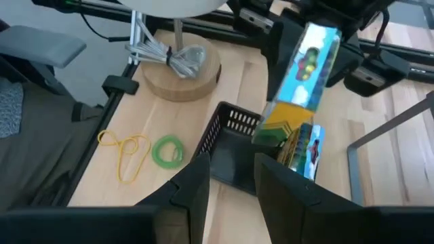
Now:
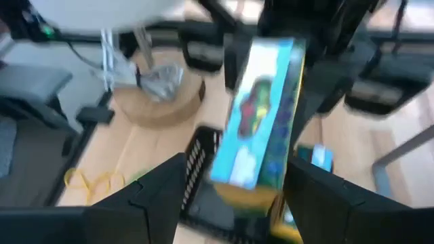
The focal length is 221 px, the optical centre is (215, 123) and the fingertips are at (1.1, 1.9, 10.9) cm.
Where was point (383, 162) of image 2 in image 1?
[355, 145]
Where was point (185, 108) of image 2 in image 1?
[204, 87]
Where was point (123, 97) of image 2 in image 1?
[150, 70]
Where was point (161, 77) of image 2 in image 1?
[187, 57]
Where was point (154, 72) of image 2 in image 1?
[183, 52]
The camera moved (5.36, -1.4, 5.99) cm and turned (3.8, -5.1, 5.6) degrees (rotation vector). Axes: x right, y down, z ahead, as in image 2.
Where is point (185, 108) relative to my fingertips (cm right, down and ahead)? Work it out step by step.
Match in image 1: (204, 87)
Lens distortion: small
Without the rotation = (204, 87) rotated by (-3.8, 5.1, -5.6) degrees = (221, 102)
Parallax in x = 221 - 185 = 36 px
Pixels from centre = 221 - 215 = 6 px
Depth = (focal length · move right - pixels from centre · move ahead) / parallax = (221 · 5.36 - 6 · 5.99) / 36 = (1184.56 - 35.94) / 36 = 1148.62 / 36 = 31.9 cm
Right of the camera = (x - centre x) · depth / focal length = (185 - 215) · 31.9 / 221 = -4.3 cm
Down from the camera = (y - centre y) · depth / focal length = (108 - 123) · 31.9 / 221 = -2.2 cm
From the fingertips = (right, down, depth) - fingertips = (-4.3, -2.2, 31.9) - (1.1, 1.9, 10.9) = (-5.4, -4.1, 21.0) cm
Between the fingers? no
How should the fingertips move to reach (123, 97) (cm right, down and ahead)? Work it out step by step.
Match in image 1: (150, 70)
Lens distortion: small
Without the rotation = (150, 70) rotated by (-3.8, 5.1, -5.6) degrees = (168, 92)
Parallax in x = 168 - 123 = 45 px
Pixels from centre = 168 - 215 = -47 px
Depth = (focal length · move right - pixels from centre · move ahead) / parallax = (221 · 5.36 - (-47) · 5.99) / 45 = (1184.56 - (-281.53)) / 45 = 1466.09 / 45 = 32.6 cm
Right of the camera = (x - centre x) · depth / focal length = (123 - 215) · 32.6 / 221 = -13.6 cm
Down from the camera = (y - centre y) · depth / focal length = (97 - 123) · 32.6 / 221 = -3.8 cm
From the fingertips = (right, down, depth) - fingertips = (-13.6, -3.8, 32.6) - (1.1, 1.9, 10.9) = (-14.7, -5.7, 21.7) cm
Between the fingers? no
